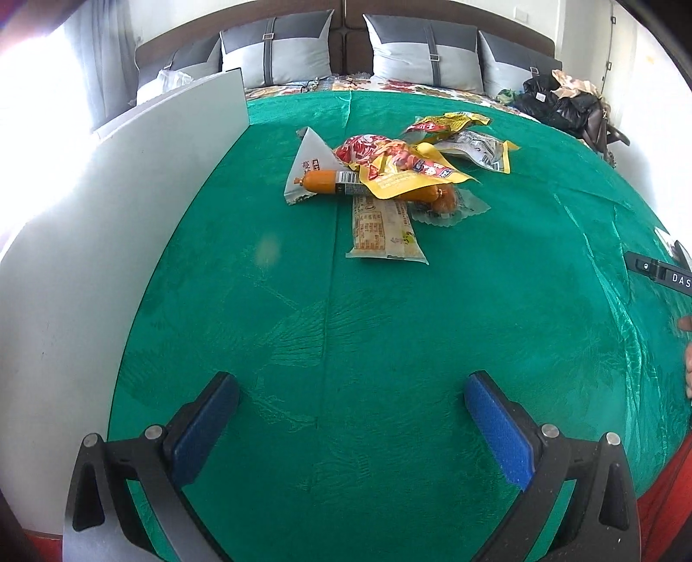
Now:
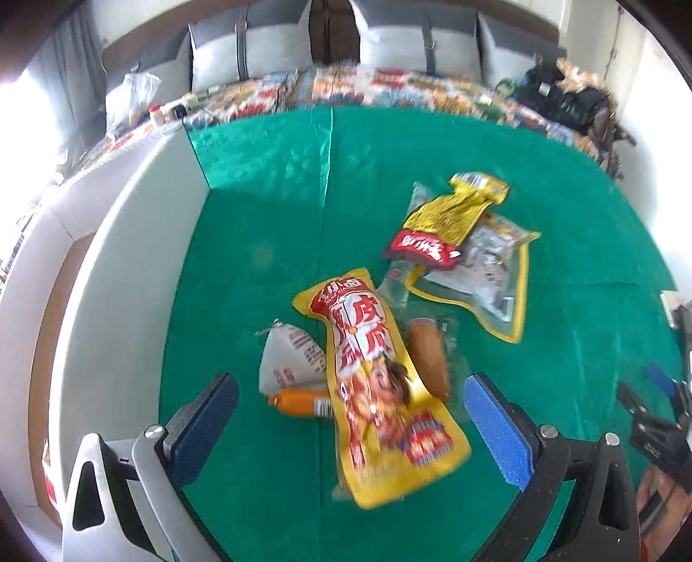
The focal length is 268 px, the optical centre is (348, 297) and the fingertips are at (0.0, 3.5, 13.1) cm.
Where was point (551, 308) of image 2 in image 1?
[539, 189]
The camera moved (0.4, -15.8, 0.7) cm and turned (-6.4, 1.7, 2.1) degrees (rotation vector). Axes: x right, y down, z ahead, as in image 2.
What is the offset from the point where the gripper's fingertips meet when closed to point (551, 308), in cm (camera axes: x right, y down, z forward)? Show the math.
Match in image 1: (539, 189)
Lens distortion: too large to triangulate
Estimated depth ≈ 20.2 cm
Right of the camera ≈ 19.3 cm
Down from the camera ≈ 1.0 cm
Offset = (right, down, depth) - fingertips = (19.3, 1.0, 20.2) - (0.0, 3.5, 13.1) = (19.3, -2.5, 7.1) cm
Between the fingers? no
